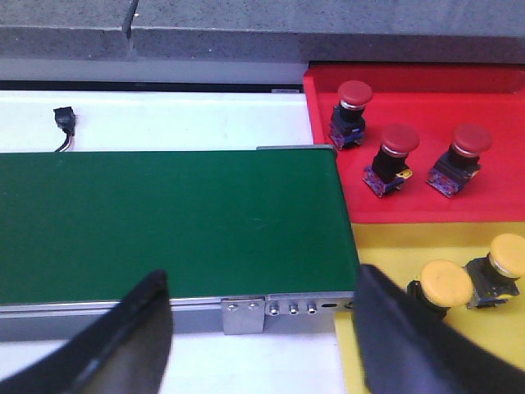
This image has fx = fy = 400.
How far should the end effector advance along its axis to be level with the yellow button near column 447, row 286?
[a] 16 cm [b] 23 cm
Answer: a
Measure the sideways offset of the yellow button near column 447, row 286 from the jaws.
[a] 13 cm left [b] 13 cm right
Answer: b
